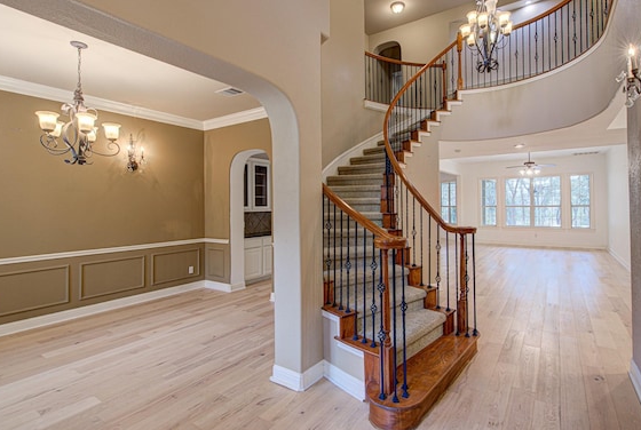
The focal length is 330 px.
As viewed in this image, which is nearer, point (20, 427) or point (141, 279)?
point (20, 427)

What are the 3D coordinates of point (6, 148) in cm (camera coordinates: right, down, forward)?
(-356, -76, 370)

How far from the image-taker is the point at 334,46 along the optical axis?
16.4ft

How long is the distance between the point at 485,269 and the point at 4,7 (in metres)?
8.05

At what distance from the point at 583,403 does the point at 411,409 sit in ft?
4.32

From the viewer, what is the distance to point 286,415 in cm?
228

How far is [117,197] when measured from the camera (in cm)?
469

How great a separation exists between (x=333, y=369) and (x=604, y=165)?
1077 centimetres

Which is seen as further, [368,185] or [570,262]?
[570,262]

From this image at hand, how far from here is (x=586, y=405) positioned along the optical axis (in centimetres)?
238

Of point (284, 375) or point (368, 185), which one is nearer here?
point (284, 375)

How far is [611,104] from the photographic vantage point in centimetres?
360

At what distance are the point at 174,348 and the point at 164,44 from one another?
2.86 m

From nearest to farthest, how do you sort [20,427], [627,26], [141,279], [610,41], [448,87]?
[20,427], [627,26], [610,41], [141,279], [448,87]

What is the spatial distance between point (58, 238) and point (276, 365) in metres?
3.39

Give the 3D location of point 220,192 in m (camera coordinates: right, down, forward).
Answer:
(-1.70, -0.38, 5.60)

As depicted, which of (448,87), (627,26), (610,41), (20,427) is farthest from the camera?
(448,87)

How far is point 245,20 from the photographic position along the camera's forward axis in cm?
208

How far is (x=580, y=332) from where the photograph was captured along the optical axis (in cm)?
368

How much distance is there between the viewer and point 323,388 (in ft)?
8.60

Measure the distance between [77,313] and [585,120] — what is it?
22.7 ft

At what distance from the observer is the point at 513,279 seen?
620cm

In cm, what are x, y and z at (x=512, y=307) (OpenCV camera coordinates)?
(258, 124, 458)
